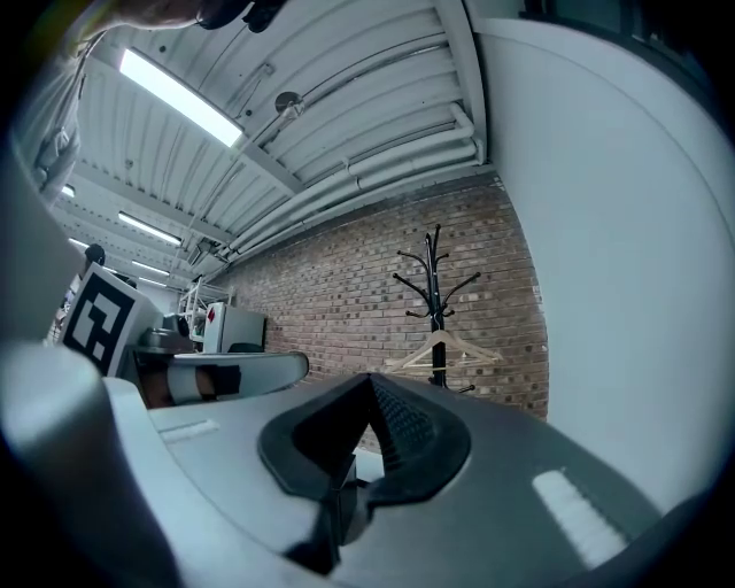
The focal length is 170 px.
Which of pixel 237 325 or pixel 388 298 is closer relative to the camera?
pixel 388 298

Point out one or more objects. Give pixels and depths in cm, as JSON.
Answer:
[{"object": "rack", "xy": [434, 296], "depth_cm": 70.8}]

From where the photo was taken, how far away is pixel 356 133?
3.893ft

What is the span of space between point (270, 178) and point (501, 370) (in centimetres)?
243.2

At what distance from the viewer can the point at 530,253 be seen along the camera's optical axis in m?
0.872

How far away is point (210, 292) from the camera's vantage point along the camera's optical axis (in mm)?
2460

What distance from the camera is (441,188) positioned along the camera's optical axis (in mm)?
1279

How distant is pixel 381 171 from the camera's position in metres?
1.219

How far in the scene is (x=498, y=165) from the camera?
999 mm

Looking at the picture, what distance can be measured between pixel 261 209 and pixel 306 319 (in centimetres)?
173.0

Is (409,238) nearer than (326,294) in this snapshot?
Yes

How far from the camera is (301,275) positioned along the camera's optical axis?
1.796 meters

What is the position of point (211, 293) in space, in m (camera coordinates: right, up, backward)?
(-2.886, -0.033, -2.494)

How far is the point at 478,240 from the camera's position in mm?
1056

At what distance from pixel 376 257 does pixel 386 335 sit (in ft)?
2.060

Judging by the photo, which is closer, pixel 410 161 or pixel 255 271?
pixel 410 161

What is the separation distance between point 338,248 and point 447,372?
138.1 cm

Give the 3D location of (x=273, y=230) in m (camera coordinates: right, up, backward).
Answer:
(-1.188, 0.748, -1.891)
